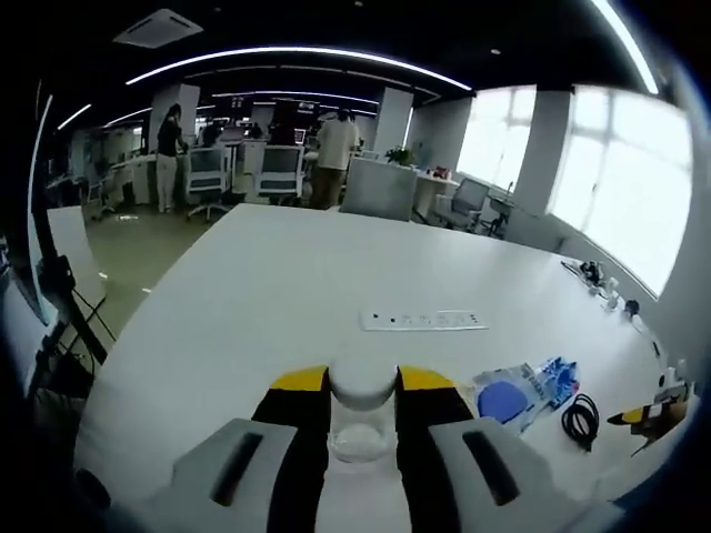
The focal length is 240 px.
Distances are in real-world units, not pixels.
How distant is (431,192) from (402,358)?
11.274 ft

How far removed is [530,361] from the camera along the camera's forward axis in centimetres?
36.8

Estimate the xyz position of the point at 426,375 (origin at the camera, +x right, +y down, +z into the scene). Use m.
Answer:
(0.030, 0.053, 0.099)

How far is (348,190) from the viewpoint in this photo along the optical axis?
1.493m

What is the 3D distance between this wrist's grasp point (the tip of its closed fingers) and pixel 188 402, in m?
0.274

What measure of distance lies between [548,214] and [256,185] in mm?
3226

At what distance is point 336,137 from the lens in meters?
2.280

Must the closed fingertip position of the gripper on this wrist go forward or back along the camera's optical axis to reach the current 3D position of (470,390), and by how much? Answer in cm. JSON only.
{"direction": "forward", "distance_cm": 16.7}

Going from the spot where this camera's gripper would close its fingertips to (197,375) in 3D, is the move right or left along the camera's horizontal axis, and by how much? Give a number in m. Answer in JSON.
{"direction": "left", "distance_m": 0.232}

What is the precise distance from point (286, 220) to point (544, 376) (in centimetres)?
84.2

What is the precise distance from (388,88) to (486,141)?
293.6 centimetres

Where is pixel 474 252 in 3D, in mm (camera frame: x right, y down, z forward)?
(429, -43, 829)

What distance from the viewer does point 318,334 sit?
0.369 metres

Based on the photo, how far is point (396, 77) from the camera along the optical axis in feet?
12.816

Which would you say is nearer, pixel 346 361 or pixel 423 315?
pixel 346 361

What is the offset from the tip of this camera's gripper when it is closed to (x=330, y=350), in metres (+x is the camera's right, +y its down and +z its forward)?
(-0.048, 0.085, 0.222)

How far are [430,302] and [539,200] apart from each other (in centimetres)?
269.4

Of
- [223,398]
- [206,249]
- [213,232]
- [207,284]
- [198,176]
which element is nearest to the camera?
[223,398]

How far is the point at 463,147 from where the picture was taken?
3.771m

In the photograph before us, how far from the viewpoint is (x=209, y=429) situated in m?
0.184

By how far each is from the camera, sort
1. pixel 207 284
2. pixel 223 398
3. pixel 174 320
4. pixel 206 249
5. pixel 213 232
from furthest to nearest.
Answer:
pixel 213 232 > pixel 206 249 > pixel 207 284 > pixel 174 320 > pixel 223 398

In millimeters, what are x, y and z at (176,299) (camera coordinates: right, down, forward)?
(-366, 70, 346)

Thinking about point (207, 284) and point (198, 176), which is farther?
point (198, 176)

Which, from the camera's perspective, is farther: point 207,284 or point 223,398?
point 207,284

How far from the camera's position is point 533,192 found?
2.224m

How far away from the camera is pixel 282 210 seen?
2.762 ft

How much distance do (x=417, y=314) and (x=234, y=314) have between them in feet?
1.146
